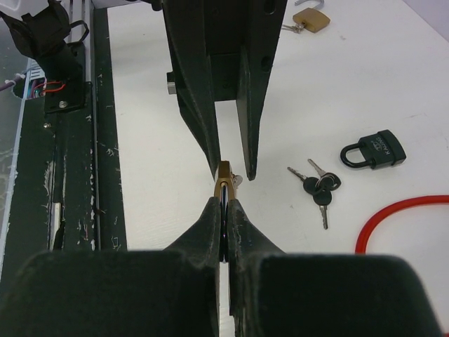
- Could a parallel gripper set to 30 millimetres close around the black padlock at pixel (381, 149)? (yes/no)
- no
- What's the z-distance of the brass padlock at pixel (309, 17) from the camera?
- 605 millimetres
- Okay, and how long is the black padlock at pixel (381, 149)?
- 89 millimetres
